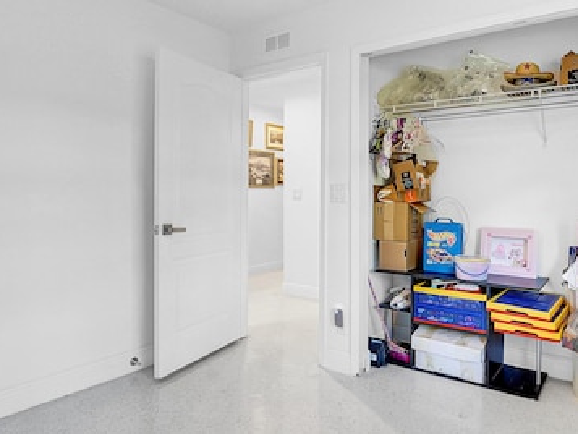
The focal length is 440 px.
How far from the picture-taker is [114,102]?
2.89 m

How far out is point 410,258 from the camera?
113 inches

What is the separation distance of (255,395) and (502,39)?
2.69 meters

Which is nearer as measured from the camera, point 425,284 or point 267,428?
point 267,428

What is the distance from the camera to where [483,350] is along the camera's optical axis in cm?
256

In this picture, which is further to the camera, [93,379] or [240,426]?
[93,379]

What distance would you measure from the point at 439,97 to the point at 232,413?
225 centimetres

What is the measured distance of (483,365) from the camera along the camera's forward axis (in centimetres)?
257

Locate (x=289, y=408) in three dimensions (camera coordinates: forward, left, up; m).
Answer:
(2.47, -0.02, -1.03)

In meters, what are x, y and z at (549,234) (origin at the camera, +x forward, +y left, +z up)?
(2.59, -1.64, -0.11)

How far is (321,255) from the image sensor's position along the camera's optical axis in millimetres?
2986

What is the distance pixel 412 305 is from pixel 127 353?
6.16 feet

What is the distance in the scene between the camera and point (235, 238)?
3.47 m

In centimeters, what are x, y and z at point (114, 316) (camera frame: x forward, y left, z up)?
(299, 107, -61)

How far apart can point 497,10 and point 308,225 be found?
3150 mm

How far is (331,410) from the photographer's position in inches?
95.6

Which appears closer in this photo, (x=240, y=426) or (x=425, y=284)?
(x=240, y=426)

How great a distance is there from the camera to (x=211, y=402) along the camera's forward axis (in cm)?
258

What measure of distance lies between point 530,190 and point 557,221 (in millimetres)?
250

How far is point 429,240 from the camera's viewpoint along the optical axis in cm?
288

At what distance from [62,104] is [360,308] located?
2154mm
